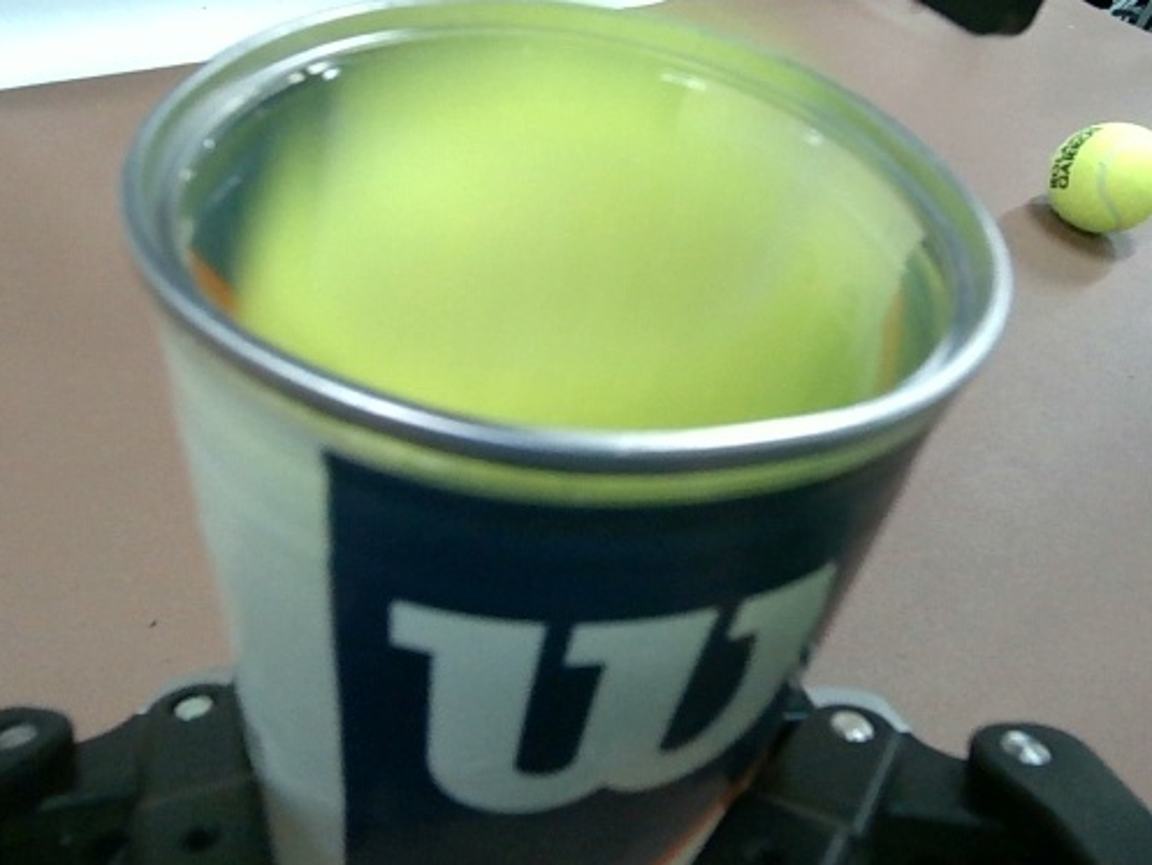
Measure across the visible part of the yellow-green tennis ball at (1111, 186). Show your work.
Real size ≈ 6.6 cm
Opposite edges: (1111, 124), (1111, 230)
Apparent size = 230 - 124 = 106 px
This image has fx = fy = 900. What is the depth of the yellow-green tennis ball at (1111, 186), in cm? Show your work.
Depth = focal length · real size / apparent size = 900 · 6.6 / 106 = 56.0 cm
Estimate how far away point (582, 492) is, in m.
0.059
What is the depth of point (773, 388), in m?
0.121
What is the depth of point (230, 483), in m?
0.069
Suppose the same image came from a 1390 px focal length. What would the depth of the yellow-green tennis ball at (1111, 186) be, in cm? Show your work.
Depth = focal length · real size / apparent size = 1390 · 6.6 / 106 = 86.5 cm
